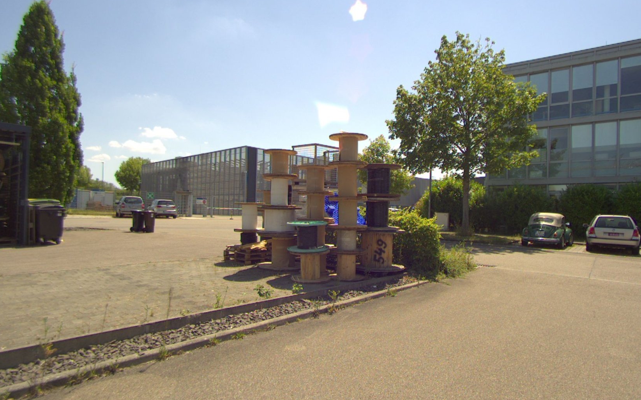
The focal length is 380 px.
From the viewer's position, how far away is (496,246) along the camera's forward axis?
15.0m

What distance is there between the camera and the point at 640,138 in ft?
72.8

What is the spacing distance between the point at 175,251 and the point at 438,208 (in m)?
18.3

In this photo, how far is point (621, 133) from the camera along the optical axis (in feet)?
75.2

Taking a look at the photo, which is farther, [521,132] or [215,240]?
[521,132]

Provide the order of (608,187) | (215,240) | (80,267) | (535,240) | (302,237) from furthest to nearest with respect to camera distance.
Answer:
1. (608,187)
2. (535,240)
3. (215,240)
4. (80,267)
5. (302,237)

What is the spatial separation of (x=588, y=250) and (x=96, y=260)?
16.3 meters

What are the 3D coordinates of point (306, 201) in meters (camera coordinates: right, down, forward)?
(-0.31, 0.04, 8.19)

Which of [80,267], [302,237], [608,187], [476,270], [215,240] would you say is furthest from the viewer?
[608,187]

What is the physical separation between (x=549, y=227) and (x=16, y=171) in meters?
20.1

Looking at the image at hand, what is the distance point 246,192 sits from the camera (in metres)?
51.7

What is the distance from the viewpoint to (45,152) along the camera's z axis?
15.6 meters

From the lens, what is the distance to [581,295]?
689cm

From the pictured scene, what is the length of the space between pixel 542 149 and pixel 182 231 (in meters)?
22.8

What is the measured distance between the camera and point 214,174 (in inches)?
2226

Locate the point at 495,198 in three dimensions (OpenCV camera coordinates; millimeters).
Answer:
(10631, -85, 23307)

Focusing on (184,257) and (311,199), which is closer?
(311,199)

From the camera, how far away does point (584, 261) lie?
1155 centimetres

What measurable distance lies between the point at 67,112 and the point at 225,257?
12.1 metres

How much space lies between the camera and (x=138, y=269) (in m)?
7.77

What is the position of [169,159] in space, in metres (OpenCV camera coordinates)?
(-25.86, -6.63, 66.16)

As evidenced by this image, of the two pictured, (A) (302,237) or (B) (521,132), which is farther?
(B) (521,132)

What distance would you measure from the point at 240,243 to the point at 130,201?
76.9 ft
